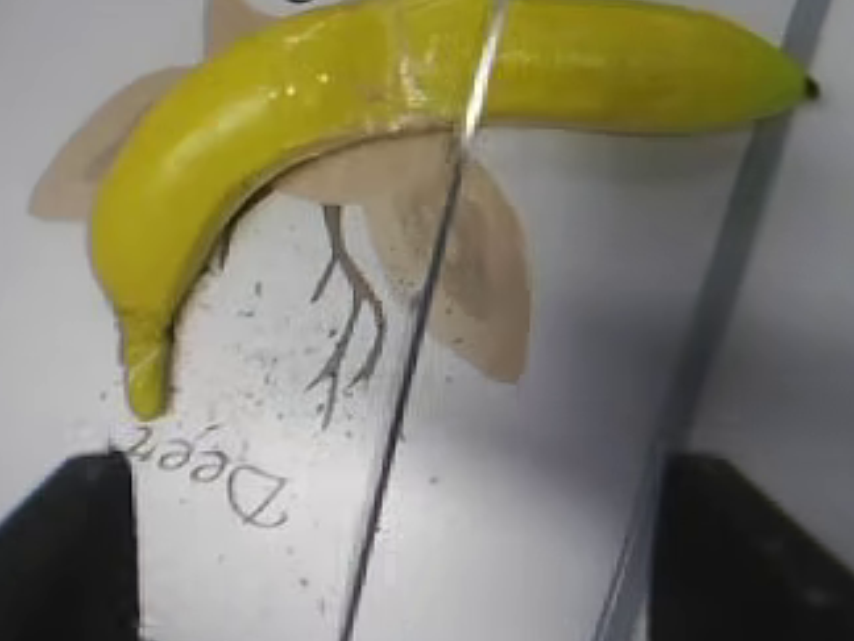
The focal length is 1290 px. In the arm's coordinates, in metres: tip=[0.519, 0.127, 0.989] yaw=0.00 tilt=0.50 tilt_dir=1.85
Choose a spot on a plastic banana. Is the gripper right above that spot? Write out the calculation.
Plastic banana: at (328, 77)
Where the gripper would land: (497, 444)
Error right in the image ≈ -0.037 m
Error up in the image ≈ 0.084 m
Image right, in the arm's axes = (cos(yaw), sin(yaw)) = (cos(0.00), sin(0.00)) = (1.000, 0.000)
Image up, in the arm's axes = (-sin(yaw), cos(yaw)) = (0.000, 1.000)
Move = error right · image right + error up · image up = -0.037 · (1.000, 0.000) + 0.084 · (0.000, 1.000) = (-0.037, 0.084) m
New position = tip + move = (0.519, 0.127) + (-0.037, 0.084) = (0.482, 0.211) m
Distance to move = √((-0.037)² + 0.084²) = 0.092 m
Lined up (within 0.02 m)? 0.092 ≥ 0.02, so no
